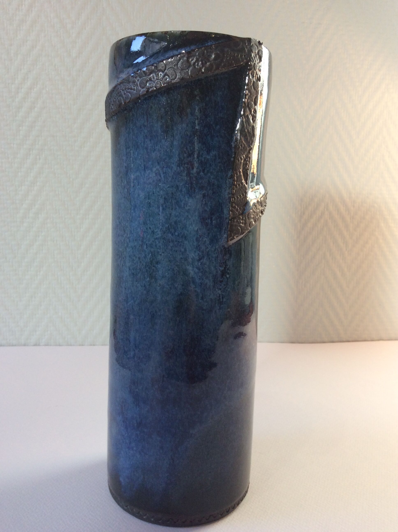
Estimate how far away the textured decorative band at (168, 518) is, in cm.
31.6
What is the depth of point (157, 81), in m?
0.242
